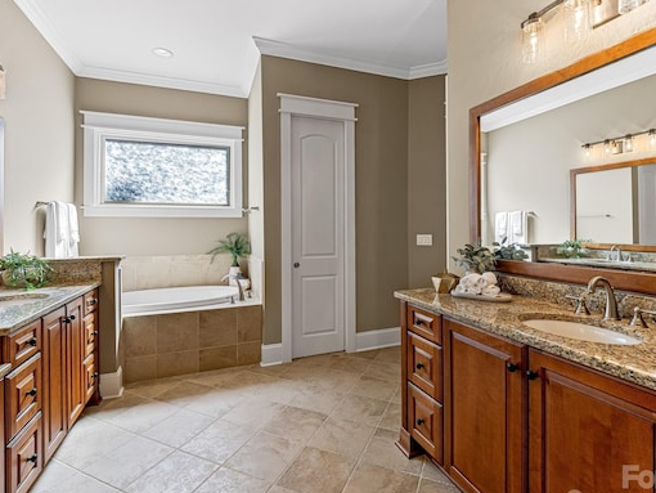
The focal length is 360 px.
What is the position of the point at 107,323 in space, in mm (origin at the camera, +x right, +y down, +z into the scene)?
(-1591, 554, 2724)

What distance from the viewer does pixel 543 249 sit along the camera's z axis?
1776mm

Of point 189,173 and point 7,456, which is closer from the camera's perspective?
point 7,456

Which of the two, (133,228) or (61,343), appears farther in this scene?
(133,228)

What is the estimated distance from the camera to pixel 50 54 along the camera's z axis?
3.09 metres

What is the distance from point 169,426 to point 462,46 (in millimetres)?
2998

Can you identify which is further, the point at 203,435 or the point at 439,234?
the point at 439,234

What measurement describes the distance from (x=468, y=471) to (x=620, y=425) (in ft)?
2.55

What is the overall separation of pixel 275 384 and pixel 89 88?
3.52 meters

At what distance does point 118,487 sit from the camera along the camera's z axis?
1.81m

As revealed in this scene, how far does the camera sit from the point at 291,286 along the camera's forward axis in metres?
3.33

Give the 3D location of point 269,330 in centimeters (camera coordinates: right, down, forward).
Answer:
(-51, 74, 328)

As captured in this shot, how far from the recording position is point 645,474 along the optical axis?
876mm

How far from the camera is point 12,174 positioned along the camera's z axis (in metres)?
2.56

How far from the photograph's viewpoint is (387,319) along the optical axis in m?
3.72

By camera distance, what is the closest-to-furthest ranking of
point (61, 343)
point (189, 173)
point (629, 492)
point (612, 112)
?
point (629, 492)
point (612, 112)
point (61, 343)
point (189, 173)

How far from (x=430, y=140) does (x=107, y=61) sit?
10.8 feet

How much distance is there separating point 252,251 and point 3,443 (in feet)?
8.64

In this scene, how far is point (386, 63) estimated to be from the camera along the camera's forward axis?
348 centimetres

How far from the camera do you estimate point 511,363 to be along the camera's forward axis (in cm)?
126

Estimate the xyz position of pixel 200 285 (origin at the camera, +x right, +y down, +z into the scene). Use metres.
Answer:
(-1.46, 0.43, 4.24)

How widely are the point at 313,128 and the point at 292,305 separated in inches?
65.6

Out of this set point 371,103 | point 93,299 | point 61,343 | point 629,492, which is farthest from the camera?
point 371,103
